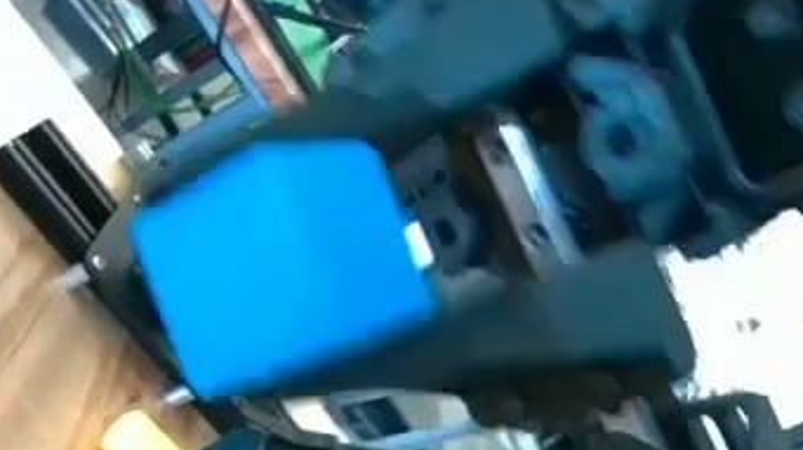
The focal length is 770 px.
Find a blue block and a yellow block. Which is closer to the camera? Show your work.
Blue block: at (286, 281), depth ≈ 10.8 cm
Yellow block: at (140, 446), depth ≈ 44.3 cm
Comparison: 10.8 < 44.3
Answer: blue block
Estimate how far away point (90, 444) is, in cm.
43.0
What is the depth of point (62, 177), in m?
0.514
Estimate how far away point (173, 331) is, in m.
0.114
